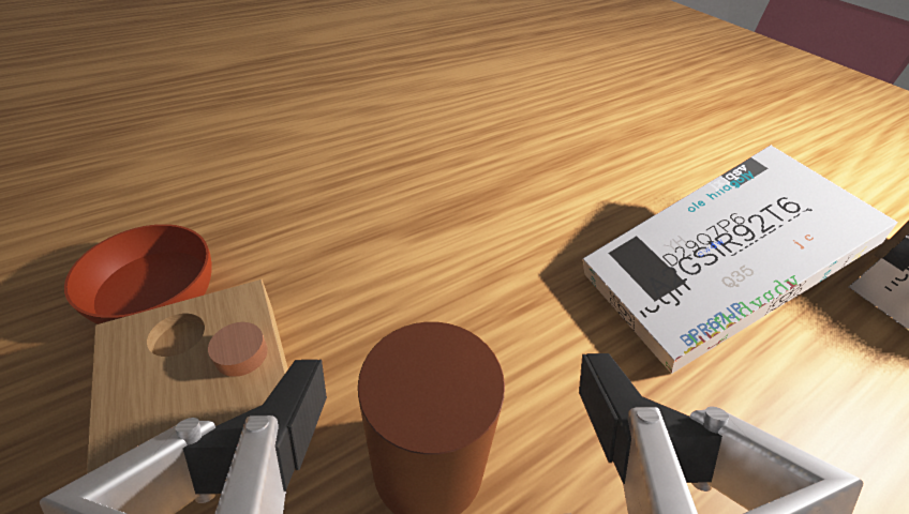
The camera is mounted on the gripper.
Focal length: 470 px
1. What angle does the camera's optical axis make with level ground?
45°
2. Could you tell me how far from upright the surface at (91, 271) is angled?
14°
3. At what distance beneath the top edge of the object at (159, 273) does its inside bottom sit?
19 millimetres
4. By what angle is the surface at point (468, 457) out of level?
90°
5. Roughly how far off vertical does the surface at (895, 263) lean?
22°
